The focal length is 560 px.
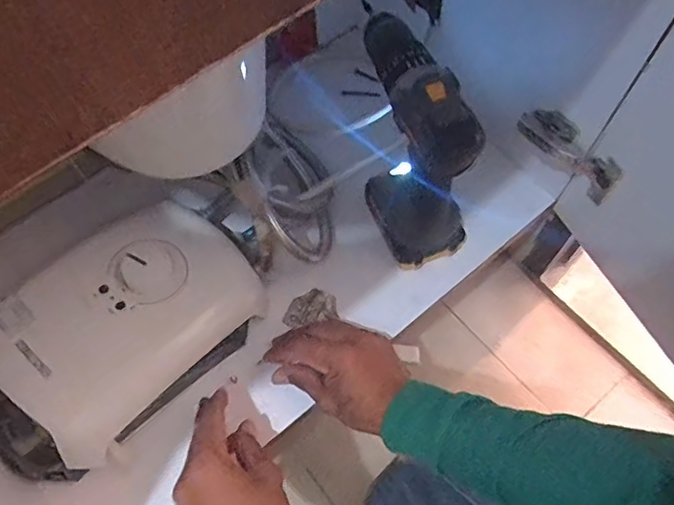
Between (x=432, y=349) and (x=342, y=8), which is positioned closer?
(x=342, y=8)

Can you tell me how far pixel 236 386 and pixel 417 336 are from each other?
1.027 feet

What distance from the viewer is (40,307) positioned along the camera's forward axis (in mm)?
500

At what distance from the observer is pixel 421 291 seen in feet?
1.956

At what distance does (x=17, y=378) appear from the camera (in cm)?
47.2

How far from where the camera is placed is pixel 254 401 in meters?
0.560

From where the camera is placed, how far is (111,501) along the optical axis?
1.746 ft

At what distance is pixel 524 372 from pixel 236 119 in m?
0.529

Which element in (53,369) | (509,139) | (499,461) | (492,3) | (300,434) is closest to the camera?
(499,461)

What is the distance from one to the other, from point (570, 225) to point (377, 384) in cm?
31.4

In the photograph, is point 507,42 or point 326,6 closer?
point 507,42

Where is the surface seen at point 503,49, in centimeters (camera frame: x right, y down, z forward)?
(17.8, -21.7, 59.4)

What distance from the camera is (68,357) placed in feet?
1.592

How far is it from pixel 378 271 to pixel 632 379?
402 mm

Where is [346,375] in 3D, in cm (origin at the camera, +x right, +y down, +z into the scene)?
(0.9, 10.9, 49.1)

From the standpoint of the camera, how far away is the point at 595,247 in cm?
60.3

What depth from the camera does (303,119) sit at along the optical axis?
73.1 centimetres

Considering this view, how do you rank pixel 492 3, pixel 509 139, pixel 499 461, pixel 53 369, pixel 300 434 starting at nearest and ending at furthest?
pixel 499 461
pixel 53 369
pixel 492 3
pixel 509 139
pixel 300 434

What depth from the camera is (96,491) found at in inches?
20.96

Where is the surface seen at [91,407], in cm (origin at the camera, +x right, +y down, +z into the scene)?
(-21.0, 13.3, 48.4)

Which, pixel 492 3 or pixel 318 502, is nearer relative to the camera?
pixel 492 3

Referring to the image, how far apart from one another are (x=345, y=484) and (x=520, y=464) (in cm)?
35.8

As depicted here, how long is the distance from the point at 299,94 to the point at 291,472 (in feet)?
1.588
